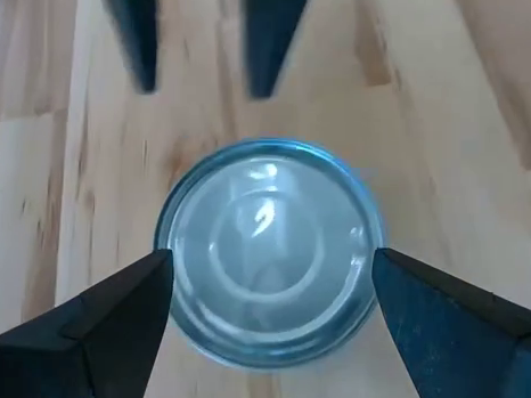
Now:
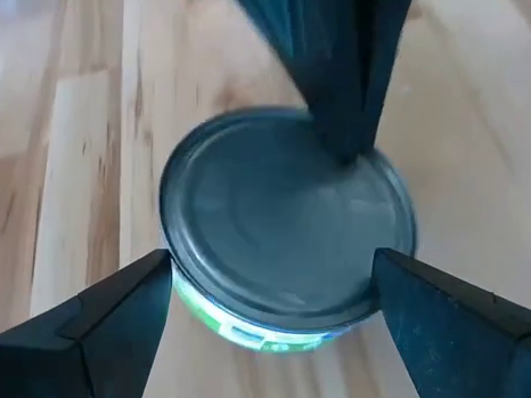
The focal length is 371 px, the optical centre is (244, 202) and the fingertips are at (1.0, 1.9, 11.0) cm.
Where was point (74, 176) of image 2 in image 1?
[11, 239]
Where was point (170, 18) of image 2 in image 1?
[123, 53]
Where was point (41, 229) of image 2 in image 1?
out of view
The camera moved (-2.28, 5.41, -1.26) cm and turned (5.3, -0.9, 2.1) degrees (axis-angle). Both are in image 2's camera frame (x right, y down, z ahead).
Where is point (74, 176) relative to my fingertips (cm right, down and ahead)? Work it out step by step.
In image 1: (11, 239)
Lens distortion: small
Without the rotation = (11, 239) rotated by (-5.3, 0.9, -2.1) degrees = (18, 282)
Disparity in y = 282 - 176 = 106 px
Pixels from centre = 282 - 202 = 80 px
Depth = (focal length * move down - pixels from centre * move ahead) / disparity = (371 * 5.41 - 80 * (-1.26)) / 106 = (2007.11 - (-100.8)) / 106 = 2107.91 / 106 = 19.9 cm
Right of the camera = (x - centre x) * depth / focal length = (74 - 244) * 19.9 / 371 = -9.1 cm
Down from the camera = (y - centre y) * depth / focal length = (176 - 202) * 19.9 / 371 = -1.4 cm
Offset = (right, down, depth) - fingertips = (-9.1, -1.4, 19.9) - (1.0, 1.9, 11.0) = (-10.1, -3.3, 8.9) cm
Between the fingers? no
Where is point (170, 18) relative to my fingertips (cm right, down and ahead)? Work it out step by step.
In image 1: (123, 53)
Lens distortion: small
Without the rotation = (123, 53) rotated by (-5.3, 0.9, -2.1) degrees = (129, 96)
Disparity in y = 96 - 18 = 78 px
Pixels from centre = 96 - 202 = -106 px
Depth = (focal length * move down - pixels from centre * move ahead) / disparity = (371 * 5.41 - (-106) * (-1.26)) / 78 = (2007.11 - 133.56) / 78 = 1873.55 / 78 = 24.0 cm
Right of the camera = (x - centre x) * depth / focal length = (170 - 244) * 24.0 / 371 = -4.8 cm
Down from the camera = (y - centre y) * depth / focal length = (18 - 202) * 24.0 / 371 = -11.9 cm
Offset = (right, down, depth) - fingertips = (-4.8, -11.9, 24.0) - (1.0, 1.9, 11.0) = (-5.8, -13.8, 13.0) cm
Between the fingers? no
